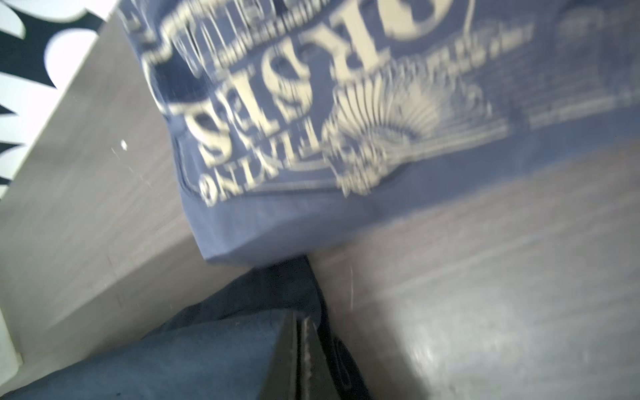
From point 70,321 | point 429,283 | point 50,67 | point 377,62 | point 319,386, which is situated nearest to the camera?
point 319,386

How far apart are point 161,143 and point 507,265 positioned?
0.280m

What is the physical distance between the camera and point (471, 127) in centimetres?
9.8

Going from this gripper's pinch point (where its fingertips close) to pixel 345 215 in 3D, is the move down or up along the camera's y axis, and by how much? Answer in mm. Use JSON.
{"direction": "up", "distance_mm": 43}

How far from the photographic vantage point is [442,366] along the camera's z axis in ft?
0.455

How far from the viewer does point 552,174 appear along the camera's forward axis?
110 mm

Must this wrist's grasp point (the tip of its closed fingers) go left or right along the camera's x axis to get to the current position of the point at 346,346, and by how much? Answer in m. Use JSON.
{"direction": "right", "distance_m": 0.028}

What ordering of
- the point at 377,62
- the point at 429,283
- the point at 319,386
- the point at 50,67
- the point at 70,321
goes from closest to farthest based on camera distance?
the point at 319,386 → the point at 377,62 → the point at 429,283 → the point at 50,67 → the point at 70,321

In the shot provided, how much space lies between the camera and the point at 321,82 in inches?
4.83

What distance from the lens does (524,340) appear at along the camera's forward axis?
121mm

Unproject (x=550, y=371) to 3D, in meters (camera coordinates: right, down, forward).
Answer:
(0.129, 0.085, 0.119)

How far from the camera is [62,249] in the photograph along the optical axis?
0.319 meters

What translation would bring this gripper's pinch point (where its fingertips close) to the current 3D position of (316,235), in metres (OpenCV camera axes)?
(0.005, -0.030, 0.041)

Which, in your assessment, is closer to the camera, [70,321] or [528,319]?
[528,319]

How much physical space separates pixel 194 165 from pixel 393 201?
131 millimetres

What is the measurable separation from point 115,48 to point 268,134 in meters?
0.233

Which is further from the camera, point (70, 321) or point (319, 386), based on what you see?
point (70, 321)

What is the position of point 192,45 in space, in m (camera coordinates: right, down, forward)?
(-0.074, -0.092, 0.141)

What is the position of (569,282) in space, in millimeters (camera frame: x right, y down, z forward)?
(131, 39, 112)

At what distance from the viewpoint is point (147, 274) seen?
24.6cm

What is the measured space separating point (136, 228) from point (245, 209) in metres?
0.181

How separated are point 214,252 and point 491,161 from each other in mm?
166

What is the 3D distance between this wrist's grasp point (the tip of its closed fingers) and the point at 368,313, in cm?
7.6

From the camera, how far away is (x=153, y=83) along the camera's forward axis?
0.153 meters

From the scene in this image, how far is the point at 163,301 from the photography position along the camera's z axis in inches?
9.41

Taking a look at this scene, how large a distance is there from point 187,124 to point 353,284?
0.153m

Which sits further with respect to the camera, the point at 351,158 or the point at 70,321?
the point at 70,321
